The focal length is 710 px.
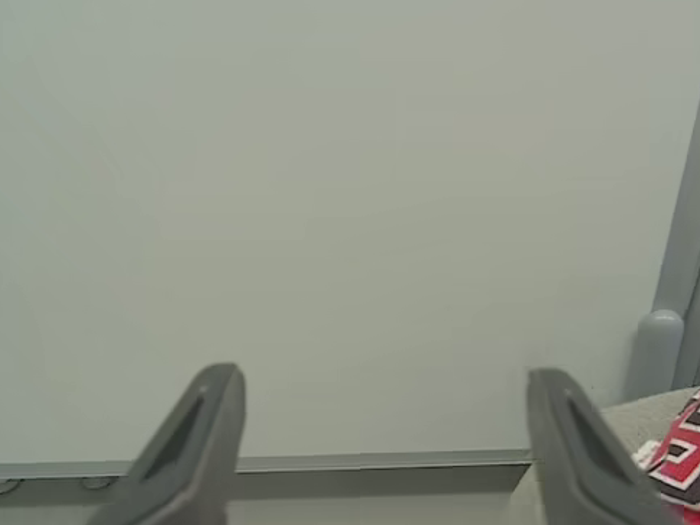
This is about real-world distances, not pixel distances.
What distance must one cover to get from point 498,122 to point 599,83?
0.254 ft

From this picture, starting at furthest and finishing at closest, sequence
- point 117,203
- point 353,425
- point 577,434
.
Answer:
point 353,425
point 117,203
point 577,434

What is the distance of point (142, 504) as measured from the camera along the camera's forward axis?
0.266ft

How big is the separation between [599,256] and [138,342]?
40.5cm

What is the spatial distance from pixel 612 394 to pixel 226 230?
384 mm

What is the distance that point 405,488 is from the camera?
2.454 feet

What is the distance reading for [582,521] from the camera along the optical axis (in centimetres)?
8.0

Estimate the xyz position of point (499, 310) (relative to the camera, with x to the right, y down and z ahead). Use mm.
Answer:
(131, 42, 616)

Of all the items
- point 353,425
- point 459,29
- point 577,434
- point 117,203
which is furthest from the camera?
point 353,425

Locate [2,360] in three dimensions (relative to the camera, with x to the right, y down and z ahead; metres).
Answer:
(-0.314, 0.089, 0.635)

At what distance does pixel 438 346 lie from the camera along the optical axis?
2.075 feet

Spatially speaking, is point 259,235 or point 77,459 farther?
point 77,459

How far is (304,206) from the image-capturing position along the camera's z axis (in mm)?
571

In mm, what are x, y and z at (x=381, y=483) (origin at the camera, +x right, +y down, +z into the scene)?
(34, 243, 758)

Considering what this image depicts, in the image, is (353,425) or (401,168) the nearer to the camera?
(401,168)

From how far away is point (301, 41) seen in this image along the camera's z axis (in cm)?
51.6

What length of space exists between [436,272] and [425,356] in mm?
86

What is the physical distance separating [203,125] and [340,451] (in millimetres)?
340

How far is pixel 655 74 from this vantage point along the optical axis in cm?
52.9

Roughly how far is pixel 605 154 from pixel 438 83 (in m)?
0.143

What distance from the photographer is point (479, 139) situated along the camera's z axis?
0.549 metres

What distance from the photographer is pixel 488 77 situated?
0.528m

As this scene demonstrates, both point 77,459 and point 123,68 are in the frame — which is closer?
point 123,68
